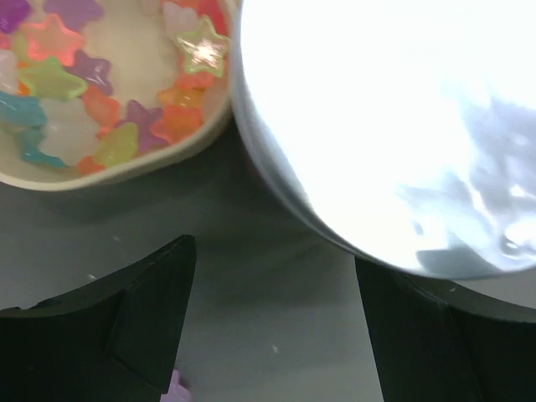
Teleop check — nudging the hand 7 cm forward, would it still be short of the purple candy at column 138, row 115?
No.
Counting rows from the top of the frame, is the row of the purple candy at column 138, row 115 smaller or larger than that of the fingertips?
Smaller.
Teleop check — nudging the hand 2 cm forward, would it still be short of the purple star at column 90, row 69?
Yes.
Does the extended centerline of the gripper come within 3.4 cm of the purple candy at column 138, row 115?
No.
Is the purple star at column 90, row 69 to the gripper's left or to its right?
left
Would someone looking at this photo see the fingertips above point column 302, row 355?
Yes.
